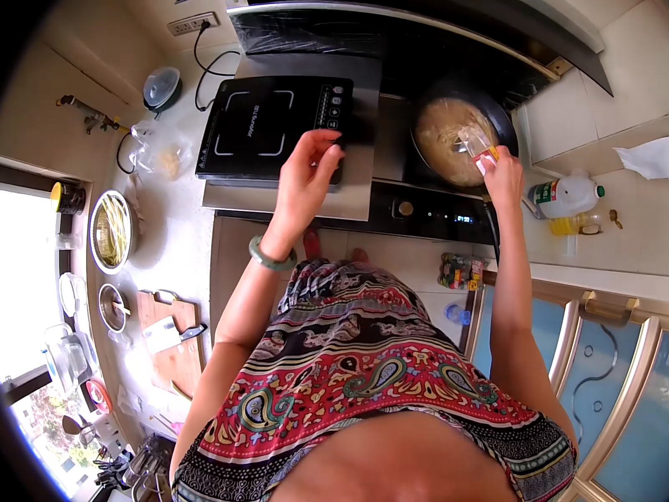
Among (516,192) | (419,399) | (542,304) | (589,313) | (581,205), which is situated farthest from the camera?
(542,304)

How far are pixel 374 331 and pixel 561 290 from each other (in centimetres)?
94.8

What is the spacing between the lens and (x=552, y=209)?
1.756ft

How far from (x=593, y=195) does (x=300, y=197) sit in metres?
0.714

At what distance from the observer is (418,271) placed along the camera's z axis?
1.725 m

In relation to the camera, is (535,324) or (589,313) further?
(535,324)

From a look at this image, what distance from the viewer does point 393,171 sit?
70.3 cm

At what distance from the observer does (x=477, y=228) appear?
2.499ft

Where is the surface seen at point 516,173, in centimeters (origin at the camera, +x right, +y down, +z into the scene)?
(30.7, -13.2, 34.6)

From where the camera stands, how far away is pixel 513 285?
347 mm

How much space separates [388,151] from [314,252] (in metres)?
0.860

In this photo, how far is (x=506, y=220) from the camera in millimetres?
355

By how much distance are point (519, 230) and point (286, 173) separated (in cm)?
37.8

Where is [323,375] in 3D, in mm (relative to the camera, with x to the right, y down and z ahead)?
(-14, 123, 235)

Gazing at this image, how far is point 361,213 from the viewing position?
58.7 centimetres

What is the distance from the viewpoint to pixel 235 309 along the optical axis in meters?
0.338

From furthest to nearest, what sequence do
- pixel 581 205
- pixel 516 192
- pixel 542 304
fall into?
pixel 542 304, pixel 581 205, pixel 516 192

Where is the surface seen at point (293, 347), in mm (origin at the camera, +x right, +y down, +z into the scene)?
(-50, 113, 285)

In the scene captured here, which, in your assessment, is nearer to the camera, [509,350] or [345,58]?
[509,350]

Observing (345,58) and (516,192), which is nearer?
(516,192)

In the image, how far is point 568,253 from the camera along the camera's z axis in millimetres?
673

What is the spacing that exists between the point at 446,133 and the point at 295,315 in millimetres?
579

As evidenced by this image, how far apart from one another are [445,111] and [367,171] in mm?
298
